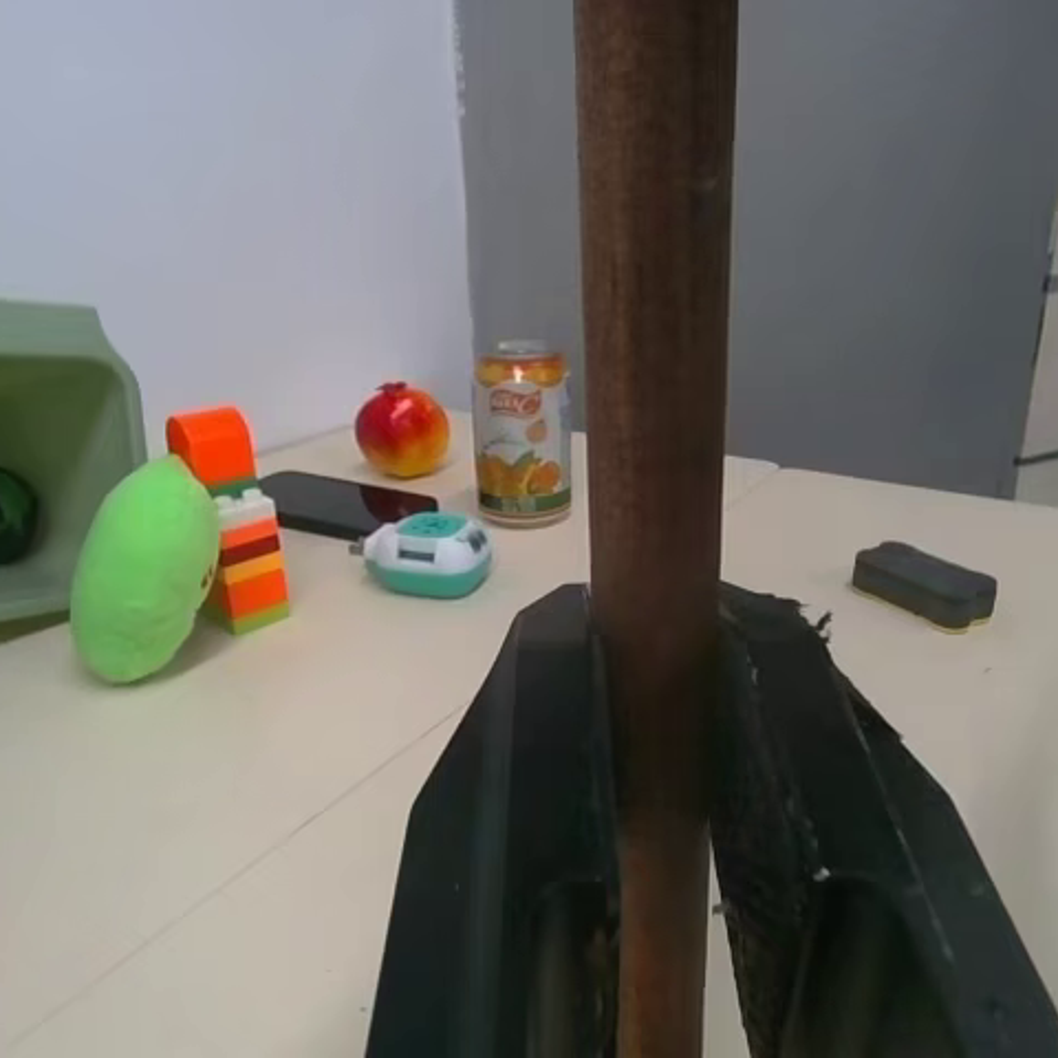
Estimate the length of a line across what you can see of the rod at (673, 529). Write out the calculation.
True span ≈ 1.2 cm
Endpoints: (591, 529), (719, 529)
Apparent span = 719 - 591 = 128 px
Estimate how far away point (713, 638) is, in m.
0.083
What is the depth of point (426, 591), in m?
0.462
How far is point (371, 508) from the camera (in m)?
0.574
